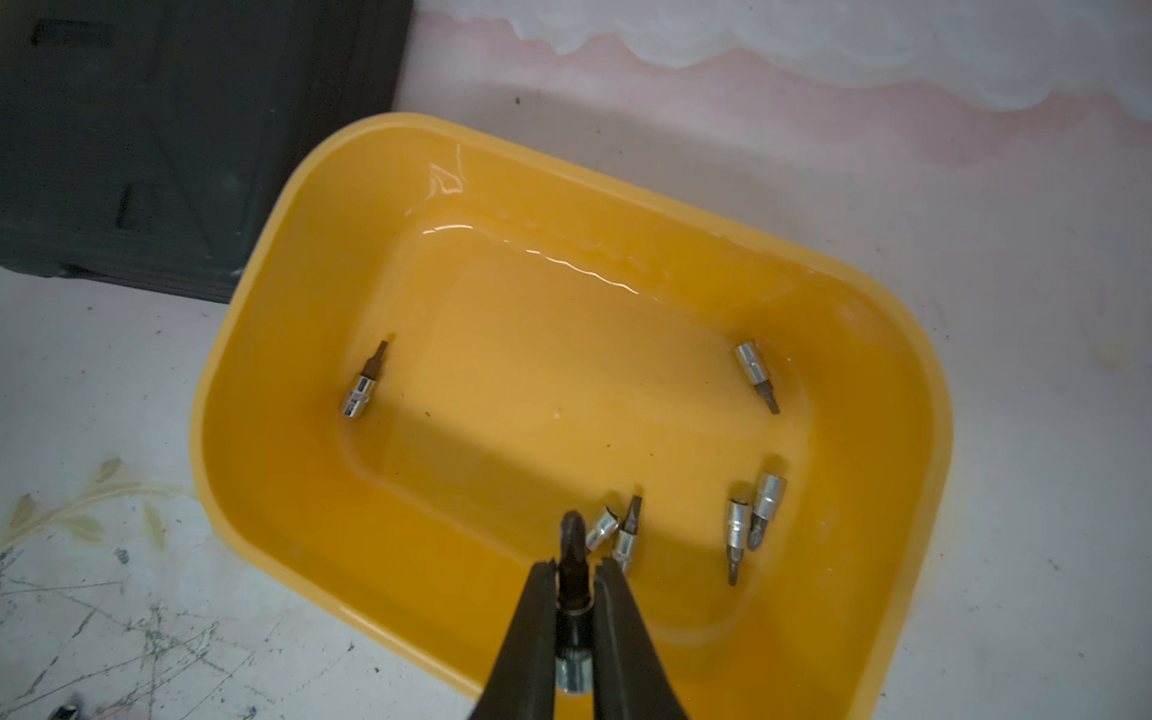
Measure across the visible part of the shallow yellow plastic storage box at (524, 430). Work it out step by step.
Real size ≈ 24.2 cm
Endpoints: (224, 323), (917, 571)
Size in pixels = √((917 - 224)² + (571 - 323)²) = 736 px
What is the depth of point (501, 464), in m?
0.196
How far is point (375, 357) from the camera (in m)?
0.203
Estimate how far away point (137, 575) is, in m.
0.216
